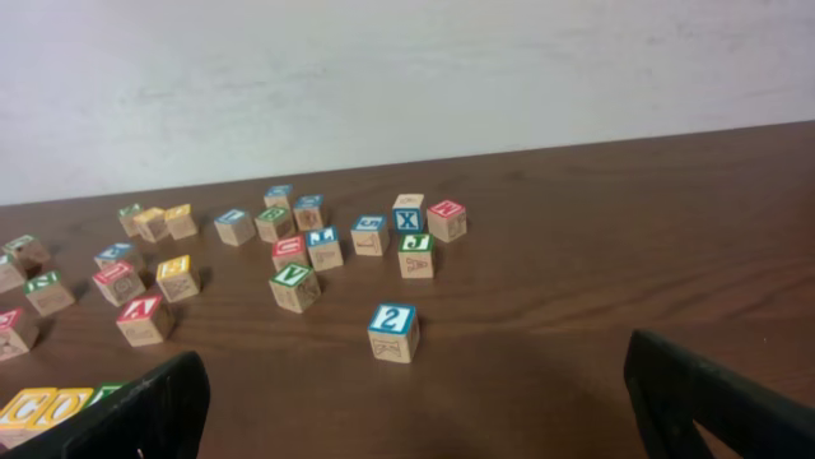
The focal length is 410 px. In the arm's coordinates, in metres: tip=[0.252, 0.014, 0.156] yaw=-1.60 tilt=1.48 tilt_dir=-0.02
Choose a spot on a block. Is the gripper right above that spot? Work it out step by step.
Block: pixel (395, 324)
Where the gripper would land: below the picture
Offset right in the picture ≈ -0.024 m
Offset up in the picture ≈ 0.159 m
Picture right, in the arm's axes = (cos(yaw), sin(yaw)) = (cos(-1.60), sin(-1.60)) = (-0.029, -1.000)
Picture up, in the arm's axes = (-sin(yaw), cos(yaw)) = (1.000, -0.029)
Move = offset right · picture right + offset up · picture up = -0.024 · (-0.029, -1.000) + 0.159 · (1.000, -0.029) = (0.160, 0.019) m
Goal = tip + move = (0.252, 0.014) + (0.160, 0.019) = (0.412, 0.033) m
Length of the move = √(0.160² + 0.019²) = 0.161 m
Lined up (within 0.02 m)? 0.161 ≥ 0.02, so no
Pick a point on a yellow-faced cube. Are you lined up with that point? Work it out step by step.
Yellow-faced cube: pixel (176, 276)
Where the gripper would land: below the picture
Offset right in the picture ≈ -0.237 m
Offset up in the picture ≈ 0.252 m
Picture right, in the arm's axes = (cos(yaw), sin(yaw)) = (cos(-1.60), sin(-1.60)) = (-0.029, -1.000)
Picture up, in the arm's axes = (-sin(yaw), cos(yaw)) = (1.000, -0.029)
Move = offset right · picture right + offset up · picture up = -0.237 · (-0.029, -1.000) + 0.252 · (1.000, -0.029) = (0.259, 0.230) m
Goal = tip + move = (0.252, 0.014) + (0.259, 0.230) = (0.511, 0.244) m
Length of the move = √(0.259² + 0.230²) = 0.346 m
Lined up (within 0.02 m)? 0.346 ≥ 0.02, so no
